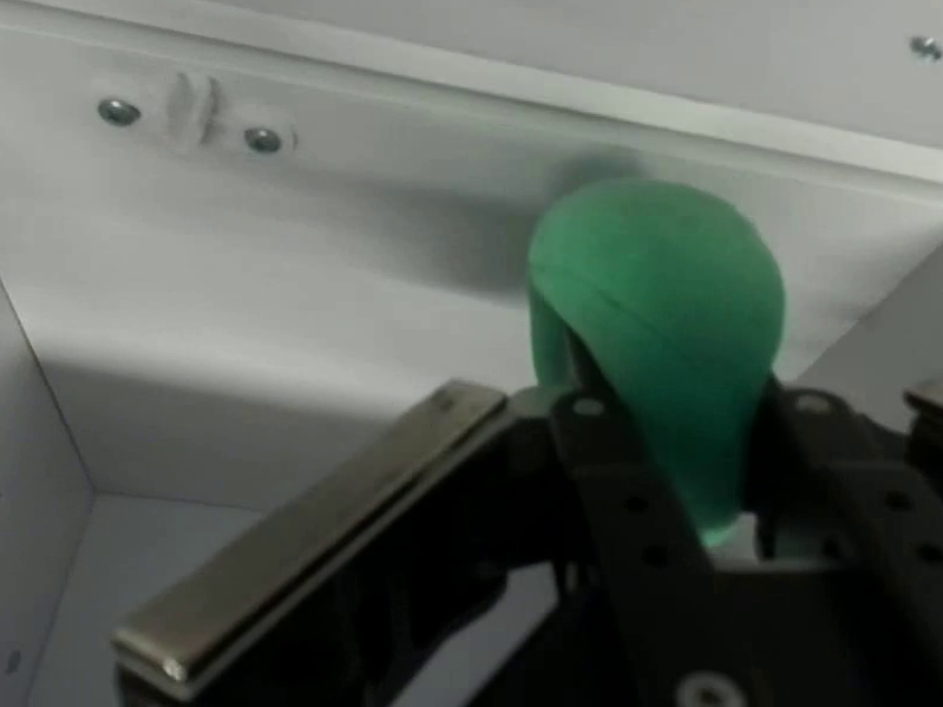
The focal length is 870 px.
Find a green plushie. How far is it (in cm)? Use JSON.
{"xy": [666, 273], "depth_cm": 14.3}
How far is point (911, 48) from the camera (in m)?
0.205
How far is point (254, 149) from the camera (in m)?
0.194
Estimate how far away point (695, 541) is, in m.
0.091
